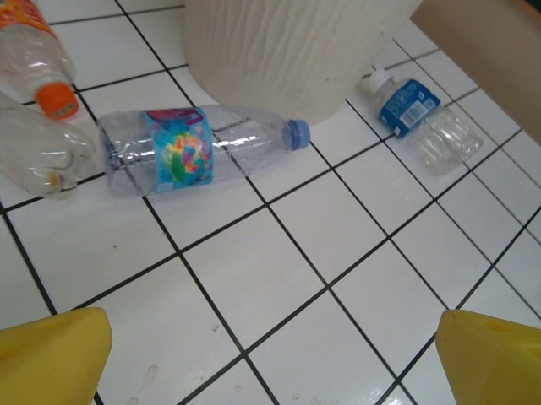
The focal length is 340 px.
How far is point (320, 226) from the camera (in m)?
0.346
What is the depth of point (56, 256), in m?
0.259
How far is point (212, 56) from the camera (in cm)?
33.0
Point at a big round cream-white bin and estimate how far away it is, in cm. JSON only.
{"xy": [288, 58], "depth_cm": 29.1}
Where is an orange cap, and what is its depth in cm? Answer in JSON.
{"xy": [55, 97], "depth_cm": 29.1}
